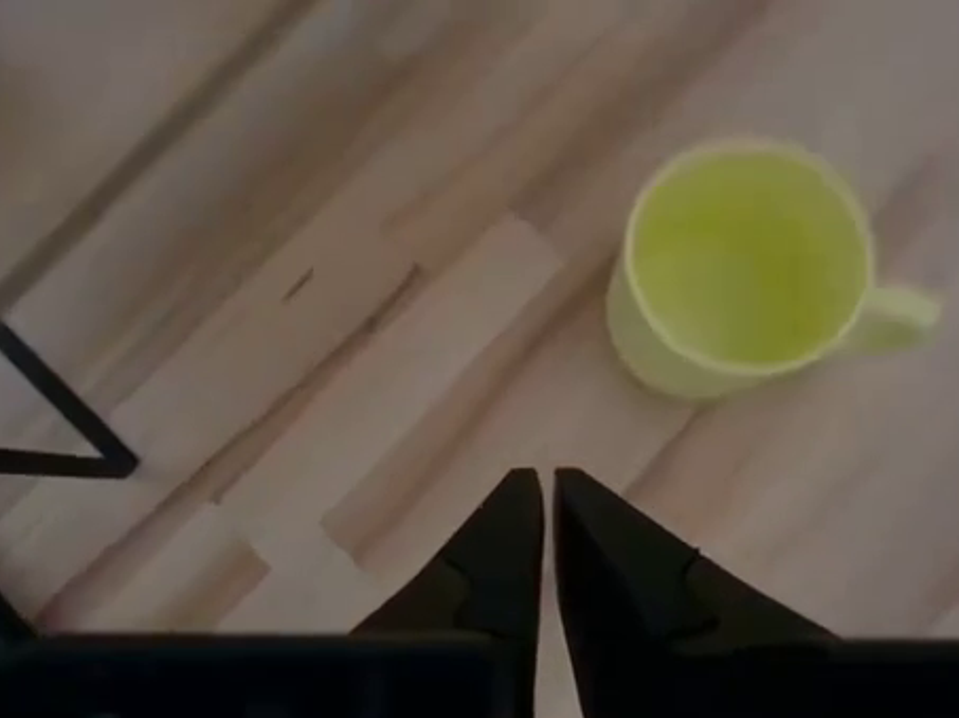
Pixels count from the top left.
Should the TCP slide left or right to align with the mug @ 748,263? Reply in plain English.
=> With the gripper as reference, the mug @ 748,263 sits to the right.
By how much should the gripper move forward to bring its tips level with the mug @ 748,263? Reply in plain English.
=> Measured along the approach axis, the fingertips are short of the mug @ 748,263 by 22.2 centimetres.
